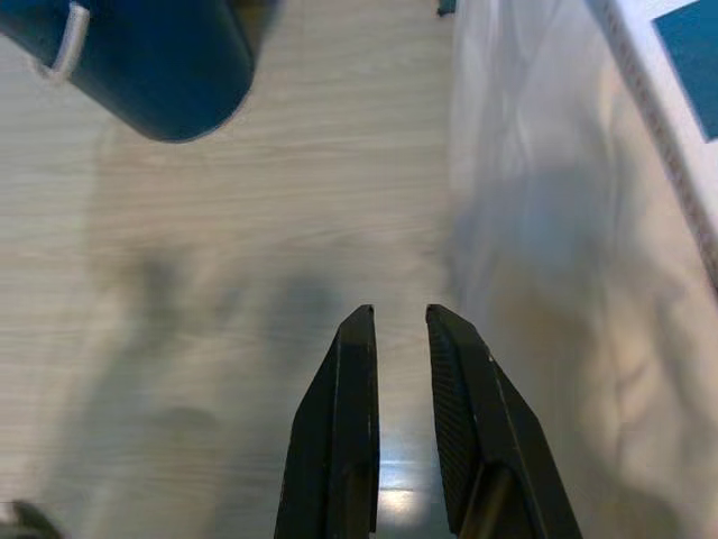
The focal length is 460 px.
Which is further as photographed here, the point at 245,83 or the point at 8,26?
the point at 245,83

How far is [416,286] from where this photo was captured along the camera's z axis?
55.2cm

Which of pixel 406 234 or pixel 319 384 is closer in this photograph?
pixel 319 384

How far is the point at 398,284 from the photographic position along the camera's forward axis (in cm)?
55.8

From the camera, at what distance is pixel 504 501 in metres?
0.066

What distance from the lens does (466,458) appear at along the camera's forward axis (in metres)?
0.070

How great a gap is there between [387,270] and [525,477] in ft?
1.654

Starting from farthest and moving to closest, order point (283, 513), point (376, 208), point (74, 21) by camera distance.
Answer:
1. point (376, 208)
2. point (74, 21)
3. point (283, 513)

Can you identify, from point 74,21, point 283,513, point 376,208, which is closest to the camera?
point 283,513

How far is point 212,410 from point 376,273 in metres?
0.260

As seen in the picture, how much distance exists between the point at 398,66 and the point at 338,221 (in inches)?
10.93

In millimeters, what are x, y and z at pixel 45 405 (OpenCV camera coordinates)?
(-412, 186, 586)

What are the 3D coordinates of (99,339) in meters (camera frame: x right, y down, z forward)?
(-0.353, 0.103, 0.606)

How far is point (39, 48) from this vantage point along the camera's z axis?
0.482 metres

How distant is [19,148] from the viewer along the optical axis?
80.8 cm

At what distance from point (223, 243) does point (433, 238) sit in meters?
0.289

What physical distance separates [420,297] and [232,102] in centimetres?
42.3

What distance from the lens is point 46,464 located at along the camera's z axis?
1.835ft

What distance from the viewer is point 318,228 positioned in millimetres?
607

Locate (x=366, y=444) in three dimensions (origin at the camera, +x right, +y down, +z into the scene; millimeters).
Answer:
(1, 27, 67)

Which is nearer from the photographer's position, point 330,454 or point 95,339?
point 330,454

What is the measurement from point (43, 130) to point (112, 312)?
428mm

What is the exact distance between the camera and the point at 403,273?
562 millimetres
